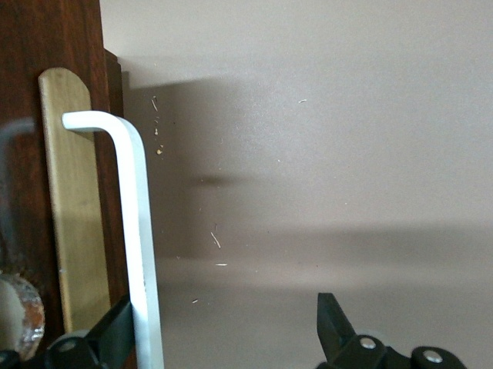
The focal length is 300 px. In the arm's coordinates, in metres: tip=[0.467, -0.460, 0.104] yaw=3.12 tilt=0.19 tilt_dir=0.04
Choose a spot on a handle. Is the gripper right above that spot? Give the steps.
Handle: pixel (142, 254)
Going straight down, the gripper lands at: (261, 242)
Gap right in the image: about -0.029 m
Gap up in the image: about 0.037 m (as if seen from straight overhead; perspective puts the point's pixel below the landing spot)
Image right, in the arm's axes = (cos(yaw), sin(yaw)) = (cos(3.12), sin(3.12)) = (-1.000, 0.022)
Image up, in the arm's axes = (-sin(yaw), cos(yaw)) = (-0.022, -1.000)
Move = gap right * image right + gap up * image up = -0.029 * (-1.000, 0.022) + 0.037 * (-0.022, -1.000) = (0.028, -0.038) m
New position = tip + move = (0.467, -0.460) + (0.028, -0.038) = (0.495, -0.498) m
Distance to move = sqrt(0.028^2 + (-0.038)^2) = 0.047 m
Lined up (within 0.02 m)? 0.047 >= 0.02, so no
